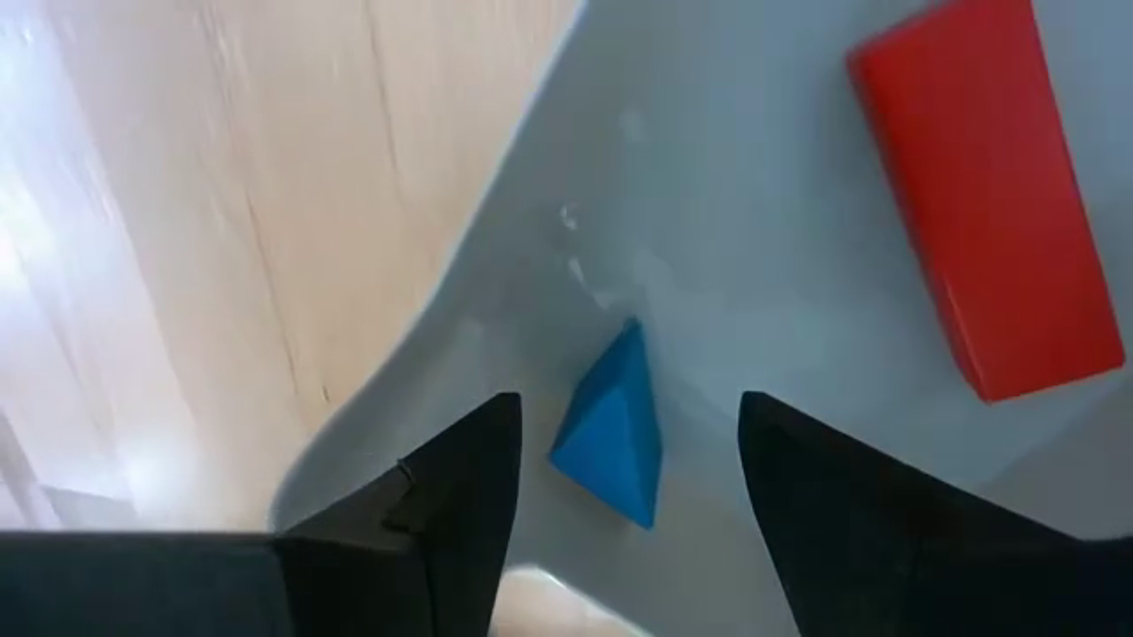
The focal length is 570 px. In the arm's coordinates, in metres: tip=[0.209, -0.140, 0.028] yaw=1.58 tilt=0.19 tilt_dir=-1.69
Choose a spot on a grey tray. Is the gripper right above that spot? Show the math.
Grey tray: at (744, 195)
Where the gripper would land: (642, 341)
Error right in the picture ≈ 0.023 m
Error up in the picture ≈ 0.038 m
Picture right, in the arm's axes = (cos(yaw), sin(yaw)) = (cos(1.58), sin(1.58)) = (-0.009, 1.000)
Picture up, in the arm's axes = (-sin(yaw), cos(yaw)) = (-1.000, -0.009)
Move = error right × picture right + error up × picture up = 0.023 × (-0.009, 1.000) + 0.038 × (-1.000, -0.009) = (-0.038, 0.023) m
New position = tip + move = (0.209, -0.140) + (-0.038, 0.023) = (0.171, -0.117) m
Length of the move = √((-0.038)² + 0.023²) = 0.044 m
Lined up (within 0.02 m)? 0.044 ≥ 0.02, so no
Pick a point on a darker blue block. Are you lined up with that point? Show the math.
Darker blue block: at (613, 425)
Where the gripper would land: (642, 341)
Error right in the picture ≈ -0.005 m
Error up in the picture ≈ -0.017 m
Picture right, in the arm's axes = (cos(yaw), sin(yaw)) = (cos(1.58), sin(1.58)) = (-0.009, 1.000)
Picture up, in the arm's axes = (-sin(yaw), cos(yaw)) = (-1.000, -0.009)
Move = error right × picture right + error up × picture up = -0.005 × (-0.009, 1.000) + (-0.017) × (-1.000, -0.009) = (0.017, -0.005) m
New position = tip + move = (0.209, -0.140) + (0.017, -0.005) = (0.226, -0.145) m
Length of the move = √(0.017² + (-0.005)²) = 0.018 m
Lined up (within 0.02 m)? 0.018 < 0.02, so yes
